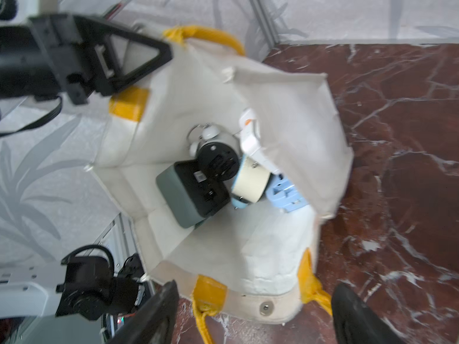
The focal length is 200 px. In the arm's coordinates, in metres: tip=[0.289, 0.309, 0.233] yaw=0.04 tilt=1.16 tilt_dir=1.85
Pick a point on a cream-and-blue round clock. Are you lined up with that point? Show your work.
Cream-and-blue round clock: at (248, 183)
Going straight down, the gripper lands at: (337, 318)
Error right in the picture ≈ -0.085 m
Error up in the picture ≈ 0.171 m
Picture right, in the arm's axes = (cos(yaw), sin(yaw)) = (cos(0.04), sin(0.04)) = (0.999, 0.040)
Picture up, in the arm's axes = (-sin(yaw), cos(yaw)) = (-0.040, 0.999)
Move = error right · picture right + error up · picture up = -0.085 · (0.999, 0.040) + 0.171 · (-0.040, 0.999) = (-0.092, 0.167) m
Target = tip + move = (0.289, 0.309) + (-0.092, 0.167) = (0.197, 0.476) m
Distance to move = √((-0.092)² + 0.167²) = 0.191 m
Lined up (within 0.02 m)? 0.191 ≥ 0.02, so no
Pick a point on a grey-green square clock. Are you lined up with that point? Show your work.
Grey-green square clock: at (176, 195)
Going straight down, the gripper lands at: (337, 318)
Error right in the picture ≈ -0.170 m
Error up in the picture ≈ 0.137 m
Picture right, in the arm's axes = (cos(yaw), sin(yaw)) = (cos(0.04), sin(0.04)) = (0.999, 0.040)
Picture up, in the arm's axes = (-sin(yaw), cos(yaw)) = (-0.040, 0.999)
Move = error right · picture right + error up · picture up = -0.170 · (0.999, 0.040) + 0.137 · (-0.040, 0.999) = (-0.175, 0.130) m
Target = tip + move = (0.289, 0.309) + (-0.175, 0.130) = (0.114, 0.439) m
Distance to move = √((-0.175)² + 0.130²) = 0.218 m
Lined up (within 0.02 m)? 0.218 ≥ 0.02, so no
